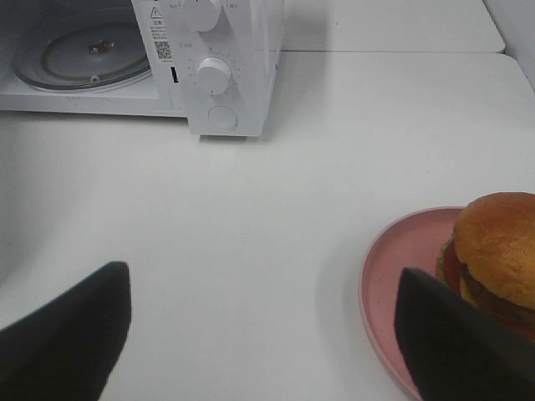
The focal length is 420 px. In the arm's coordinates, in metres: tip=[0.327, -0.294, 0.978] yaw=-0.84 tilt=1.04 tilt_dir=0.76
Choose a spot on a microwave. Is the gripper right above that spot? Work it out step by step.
Microwave: pixel (242, 50)
Going straight down, the gripper lands: below the picture
Gap right in the picture ~ -0.032 m
Gap up in the picture ~ 0.348 m
Picture right, in the arm's axes = (cos(yaw), sin(yaw)) = (cos(-0.84), sin(-0.84)) = (0.667, -0.745)
Picture up, in the arm's axes = (-sin(yaw), cos(yaw)) = (0.745, 0.667)
Move = gap right * picture right + gap up * picture up = -0.032 * (0.667, -0.745) + 0.348 * (0.745, 0.667) = (0.238, 0.256) m
Goal = tip + move = (0.327, -0.294) + (0.238, 0.256) = (0.565, -0.038) m
Length of the move = sqrt(0.238**2 + 0.256**2) = 0.350 m
Lined up (within 0.02 m)? 0.350 >= 0.02, so no
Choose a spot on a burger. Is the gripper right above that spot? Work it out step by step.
Burger: pixel (501, 242)
Going straight down, the gripper lands: below the picture
Gap right in the picture ~ 0.133 m
Gap up in the picture ~ 0.087 m
Picture right, in the arm's axes = (cos(yaw), sin(yaw)) = (cos(-0.84), sin(-0.84)) = (0.667, -0.745)
Picture up, in the arm's axes = (-sin(yaw), cos(yaw)) = (0.745, 0.667)
Move = gap right * picture right + gap up * picture up = 0.133 * (0.667, -0.745) + 0.087 * (0.745, 0.667) = (0.154, -0.041) m
Goal = tip + move = (0.327, -0.294) + (0.154, -0.041) = (0.481, -0.335) m
Length of the move = sqrt(0.154**2 + (-0.041)**2) = 0.159 m
Lined up (within 0.02 m)? 0.159 >= 0.02, so no
